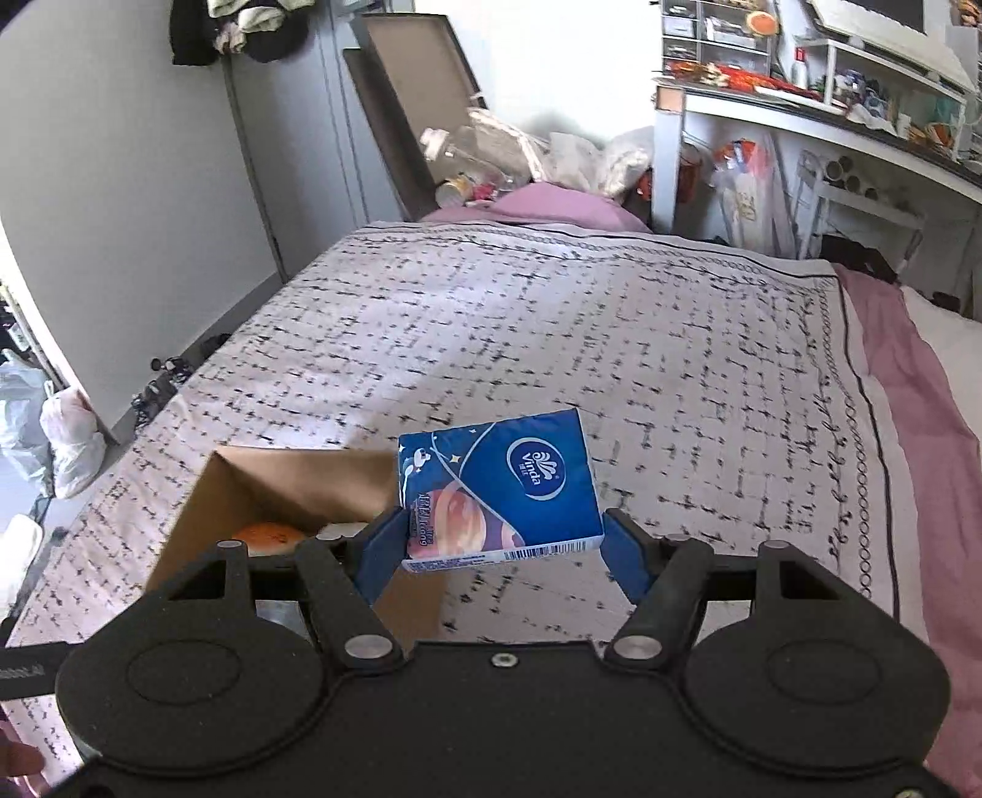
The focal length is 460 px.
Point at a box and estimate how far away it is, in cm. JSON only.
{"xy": [305, 488], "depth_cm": 26.7}
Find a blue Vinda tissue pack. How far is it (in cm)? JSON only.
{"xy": [496, 491], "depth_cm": 13.3}
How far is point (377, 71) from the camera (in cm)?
66.8
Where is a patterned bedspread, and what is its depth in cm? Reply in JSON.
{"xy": [738, 422], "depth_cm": 34.0}
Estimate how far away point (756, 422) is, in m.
0.338
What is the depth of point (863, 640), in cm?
4.6
